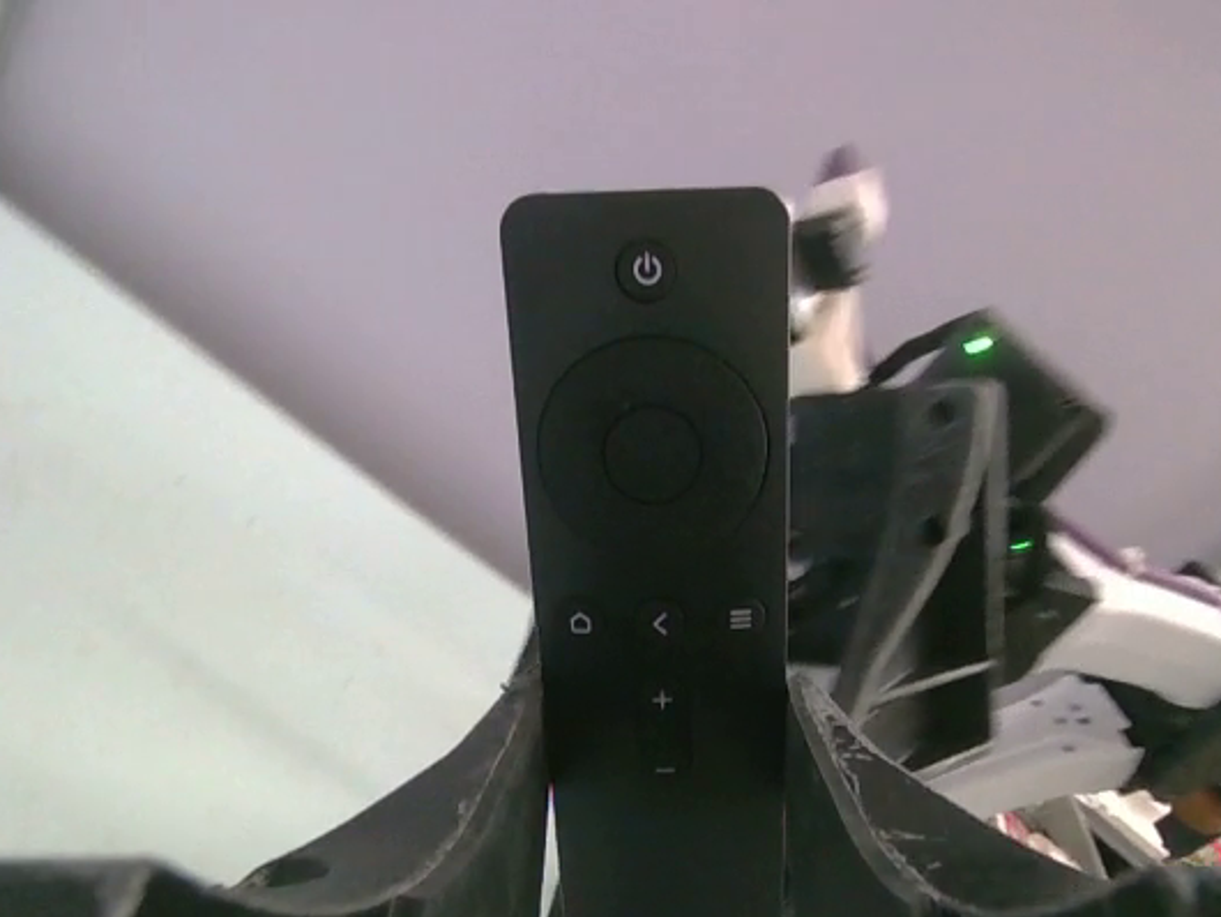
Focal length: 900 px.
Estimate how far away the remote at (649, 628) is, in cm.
13.5
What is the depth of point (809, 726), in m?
0.12
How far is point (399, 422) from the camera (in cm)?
77.8
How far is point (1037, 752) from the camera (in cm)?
52.1
